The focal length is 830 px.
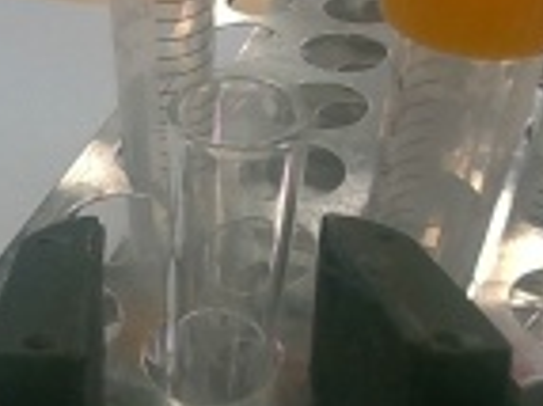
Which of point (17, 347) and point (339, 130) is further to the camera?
point (339, 130)

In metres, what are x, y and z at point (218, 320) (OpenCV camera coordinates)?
(-0.006, 0.014, 0.097)

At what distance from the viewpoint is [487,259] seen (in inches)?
5.17

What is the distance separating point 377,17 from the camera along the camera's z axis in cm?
20.3

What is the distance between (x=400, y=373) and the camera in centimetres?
7.6

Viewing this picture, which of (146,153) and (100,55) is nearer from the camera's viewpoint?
(146,153)

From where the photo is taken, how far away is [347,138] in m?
0.16

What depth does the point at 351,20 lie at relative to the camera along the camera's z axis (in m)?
0.20

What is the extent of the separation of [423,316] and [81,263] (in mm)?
38

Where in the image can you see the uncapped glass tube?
[229,233]

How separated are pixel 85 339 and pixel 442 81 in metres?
0.05

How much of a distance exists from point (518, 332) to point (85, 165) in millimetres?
77

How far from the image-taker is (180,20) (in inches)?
4.93

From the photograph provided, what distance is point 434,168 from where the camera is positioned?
94 mm

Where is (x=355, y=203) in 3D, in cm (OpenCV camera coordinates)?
(1.3, 0.0, 13.5)

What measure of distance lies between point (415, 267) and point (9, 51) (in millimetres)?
294

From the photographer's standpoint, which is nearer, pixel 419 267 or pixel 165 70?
pixel 419 267

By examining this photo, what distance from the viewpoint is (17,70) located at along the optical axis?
0.33 m
